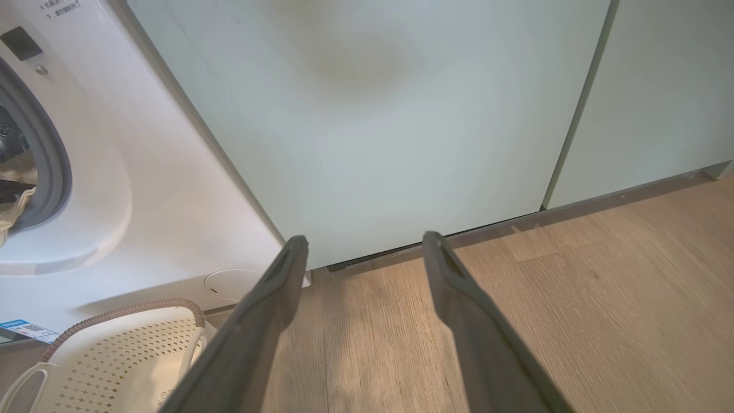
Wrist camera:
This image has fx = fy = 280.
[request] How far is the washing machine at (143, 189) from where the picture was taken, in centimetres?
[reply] Approximately 31.3 cm
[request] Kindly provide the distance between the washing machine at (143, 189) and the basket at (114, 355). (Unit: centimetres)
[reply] Approximately 38.4 cm
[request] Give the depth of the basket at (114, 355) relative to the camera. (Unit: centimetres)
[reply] Approximately 47.5 cm
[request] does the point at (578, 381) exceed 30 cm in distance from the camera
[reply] Yes
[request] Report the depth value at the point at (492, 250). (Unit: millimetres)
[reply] Approximately 553 mm
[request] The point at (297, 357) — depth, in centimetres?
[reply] Approximately 47.8 cm
